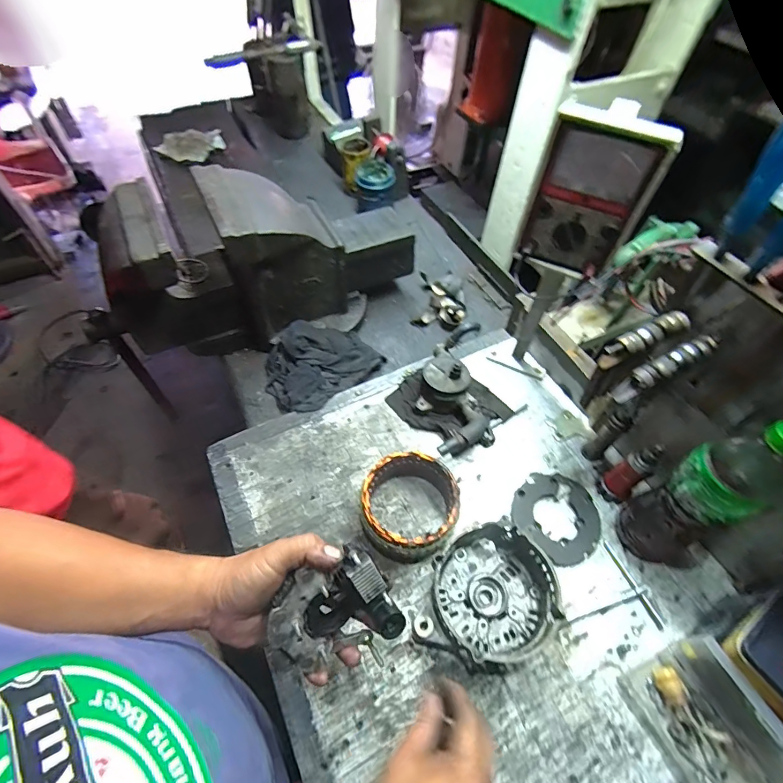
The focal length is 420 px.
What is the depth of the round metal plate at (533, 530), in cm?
60.3
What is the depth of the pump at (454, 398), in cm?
68.7
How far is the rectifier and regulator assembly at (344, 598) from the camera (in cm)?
41.0
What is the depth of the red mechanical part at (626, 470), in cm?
57.8
